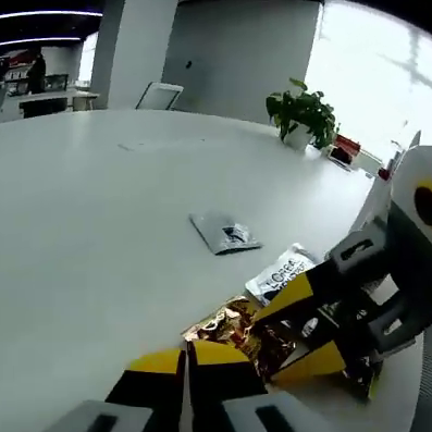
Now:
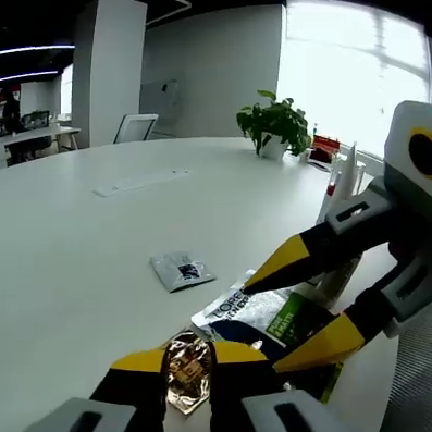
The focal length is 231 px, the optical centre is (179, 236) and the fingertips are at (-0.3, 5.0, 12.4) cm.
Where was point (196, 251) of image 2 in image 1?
[236, 215]
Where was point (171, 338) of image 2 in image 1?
[221, 307]
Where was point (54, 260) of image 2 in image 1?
[71, 207]
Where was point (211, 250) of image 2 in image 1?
[250, 218]
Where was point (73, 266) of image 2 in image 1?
[94, 214]
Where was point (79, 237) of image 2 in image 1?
[102, 186]
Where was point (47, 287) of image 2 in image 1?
[60, 236]
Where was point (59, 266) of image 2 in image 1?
[76, 213]
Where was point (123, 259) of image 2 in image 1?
[156, 212]
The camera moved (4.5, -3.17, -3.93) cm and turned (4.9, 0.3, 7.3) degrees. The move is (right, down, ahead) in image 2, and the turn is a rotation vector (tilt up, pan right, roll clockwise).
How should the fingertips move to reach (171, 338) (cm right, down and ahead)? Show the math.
In image 1: (221, 307)
Lens distortion: small
Without the rotation = (221, 307) rotated by (-4.9, -0.3, -7.3) degrees = (231, 323)
Parallax in x = 231 - 171 = 60 px
Pixels from centre = 231 - 179 = 52 px
Depth = (focal length · move right - pixels from centre · move ahead) / parallax = (231 · 4.5 - 52 · (-3.93)) / 60 = (1039.5 - (-204.36)) / 60 = 1243.86 / 60 = 20.7 cm
Right of the camera ≈ -0.7 cm
Down from the camera ≈ 9.9 cm
Offset = (right, down, depth) - fingertips = (-0.7, 9.9, 20.7) - (-0.3, 5.0, 12.4) = (-0.4, 4.9, 8.3) cm
Between the fingers? no
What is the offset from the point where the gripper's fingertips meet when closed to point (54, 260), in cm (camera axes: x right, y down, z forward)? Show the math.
In image 1: (71, 207)
Lens distortion: too large to triangulate
Estimated depth ≈ 27.8 cm
Right of the camera ≈ -16.8 cm
Down from the camera ≈ 3.2 cm
Offset = (right, down, depth) - fingertips = (-16.8, 3.2, 27.8) - (-0.3, 5.0, 12.4) = (-16.5, -1.8, 15.4) cm
Between the fingers? no
